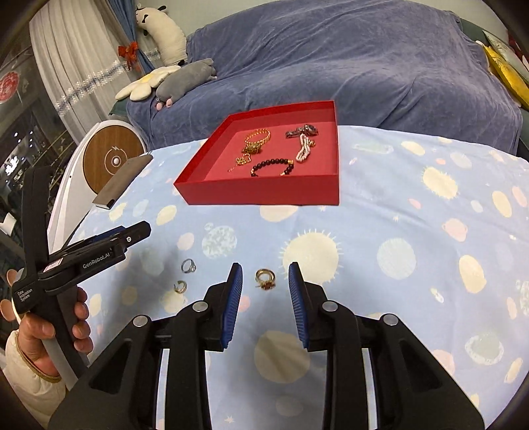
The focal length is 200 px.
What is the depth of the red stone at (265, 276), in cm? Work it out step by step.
Real size ≈ 2.4 cm
Endpoints: (265, 268), (265, 290)
Size in the image = 290 - 268 = 22 px
Depth = focal length * real size / size in the image = 200 * 2.4 / 22 = 21.8 cm
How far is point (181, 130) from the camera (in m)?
0.992
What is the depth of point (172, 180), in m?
0.402
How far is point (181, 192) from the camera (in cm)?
30.4
